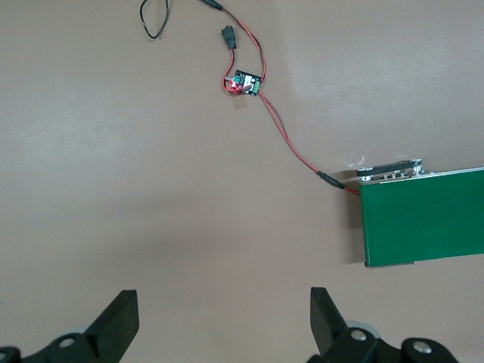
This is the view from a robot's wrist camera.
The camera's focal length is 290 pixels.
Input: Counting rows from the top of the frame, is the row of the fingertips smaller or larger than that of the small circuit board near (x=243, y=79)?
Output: larger
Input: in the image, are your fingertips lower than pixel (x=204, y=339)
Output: no
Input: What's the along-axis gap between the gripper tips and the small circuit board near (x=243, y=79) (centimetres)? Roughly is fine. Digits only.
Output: 39
